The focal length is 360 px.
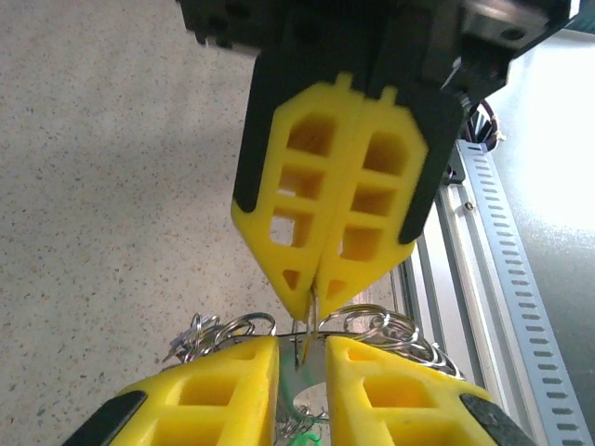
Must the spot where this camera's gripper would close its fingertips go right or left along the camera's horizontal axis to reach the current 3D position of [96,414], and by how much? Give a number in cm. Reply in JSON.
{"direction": "left", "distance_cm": 3.4}

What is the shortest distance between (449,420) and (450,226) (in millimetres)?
342

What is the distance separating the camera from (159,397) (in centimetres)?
6.2

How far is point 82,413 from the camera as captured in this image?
0.237 metres

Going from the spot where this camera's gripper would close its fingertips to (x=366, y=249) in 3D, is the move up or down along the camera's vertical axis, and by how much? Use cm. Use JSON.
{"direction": "up", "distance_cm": 2.7}

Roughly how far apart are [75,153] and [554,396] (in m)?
0.475

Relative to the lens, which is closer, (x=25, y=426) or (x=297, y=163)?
(x=297, y=163)

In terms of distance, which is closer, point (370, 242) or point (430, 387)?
point (430, 387)

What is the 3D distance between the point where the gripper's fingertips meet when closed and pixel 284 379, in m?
0.031

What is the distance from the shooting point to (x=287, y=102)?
0.082 m

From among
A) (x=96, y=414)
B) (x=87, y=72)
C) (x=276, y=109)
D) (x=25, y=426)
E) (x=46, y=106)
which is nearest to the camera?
(x=96, y=414)

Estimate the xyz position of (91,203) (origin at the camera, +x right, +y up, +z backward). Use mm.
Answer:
(-181, 16, -315)

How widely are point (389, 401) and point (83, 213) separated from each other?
0.315 metres

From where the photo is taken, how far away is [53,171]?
32.5 cm

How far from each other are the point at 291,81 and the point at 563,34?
79.1 cm

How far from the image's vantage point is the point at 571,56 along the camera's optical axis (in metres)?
0.602

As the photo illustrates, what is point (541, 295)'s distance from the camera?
348 mm

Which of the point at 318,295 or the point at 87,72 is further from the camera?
the point at 87,72

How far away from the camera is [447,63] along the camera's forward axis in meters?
0.084

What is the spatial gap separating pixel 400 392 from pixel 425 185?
0.049 meters

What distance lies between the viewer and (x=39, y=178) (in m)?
0.319

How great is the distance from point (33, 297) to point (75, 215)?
0.074 m

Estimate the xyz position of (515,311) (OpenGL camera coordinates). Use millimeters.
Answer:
(202, -83, -332)

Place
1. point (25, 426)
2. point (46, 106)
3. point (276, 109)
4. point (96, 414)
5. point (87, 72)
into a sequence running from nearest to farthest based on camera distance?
point (96, 414)
point (276, 109)
point (25, 426)
point (46, 106)
point (87, 72)

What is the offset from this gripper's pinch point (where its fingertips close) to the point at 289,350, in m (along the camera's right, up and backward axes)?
(-0.004, -0.007, -0.022)

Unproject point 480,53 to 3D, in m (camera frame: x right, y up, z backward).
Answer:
(0.057, 0.052, -0.111)

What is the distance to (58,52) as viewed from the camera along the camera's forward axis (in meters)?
0.402
